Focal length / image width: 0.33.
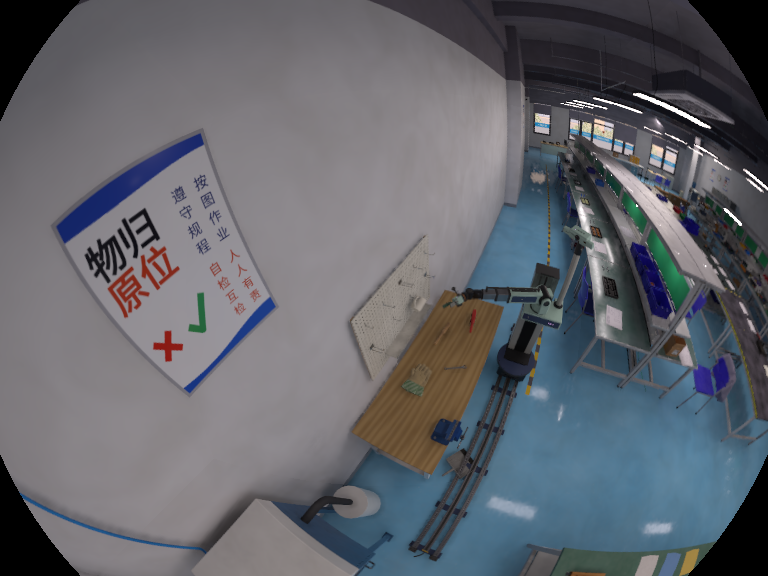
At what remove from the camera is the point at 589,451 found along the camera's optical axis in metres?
1.55

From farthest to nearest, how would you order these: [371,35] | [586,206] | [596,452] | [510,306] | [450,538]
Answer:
1. [586,206]
2. [510,306]
3. [596,452]
4. [450,538]
5. [371,35]

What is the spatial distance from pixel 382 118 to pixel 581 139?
941.8 centimetres

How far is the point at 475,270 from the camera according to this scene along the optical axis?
3.91m

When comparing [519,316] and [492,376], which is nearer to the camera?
[519,316]

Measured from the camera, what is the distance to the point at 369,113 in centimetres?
93.0

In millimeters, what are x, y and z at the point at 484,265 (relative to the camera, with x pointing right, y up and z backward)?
(1678, 376, -3975)

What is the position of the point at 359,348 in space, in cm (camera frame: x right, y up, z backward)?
(-13.9, -34.4, -140.2)

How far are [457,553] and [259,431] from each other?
6.590 ft

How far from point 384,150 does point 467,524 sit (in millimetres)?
2809

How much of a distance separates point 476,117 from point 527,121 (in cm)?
1189.3

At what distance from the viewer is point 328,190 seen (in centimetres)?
89.1

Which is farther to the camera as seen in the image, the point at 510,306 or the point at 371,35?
the point at 510,306

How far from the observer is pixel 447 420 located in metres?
1.50

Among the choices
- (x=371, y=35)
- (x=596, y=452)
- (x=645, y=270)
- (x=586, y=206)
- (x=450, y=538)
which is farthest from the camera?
(x=586, y=206)

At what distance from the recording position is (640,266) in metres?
1.76

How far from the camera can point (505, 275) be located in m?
3.71

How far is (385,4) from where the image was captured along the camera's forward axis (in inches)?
27.24

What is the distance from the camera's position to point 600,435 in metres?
1.62

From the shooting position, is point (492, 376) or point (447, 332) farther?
point (492, 376)

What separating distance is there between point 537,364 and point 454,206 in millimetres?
2028

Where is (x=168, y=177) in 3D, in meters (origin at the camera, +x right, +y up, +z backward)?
(-0.514, 0.264, -0.404)

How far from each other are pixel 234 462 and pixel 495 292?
192.3cm
